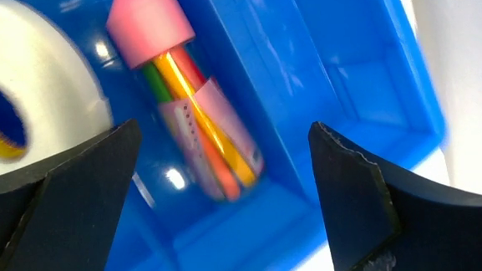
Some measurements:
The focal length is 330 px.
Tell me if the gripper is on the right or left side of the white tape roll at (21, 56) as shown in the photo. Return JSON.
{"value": "right"}
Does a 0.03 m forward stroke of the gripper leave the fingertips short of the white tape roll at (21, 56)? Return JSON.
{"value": false}
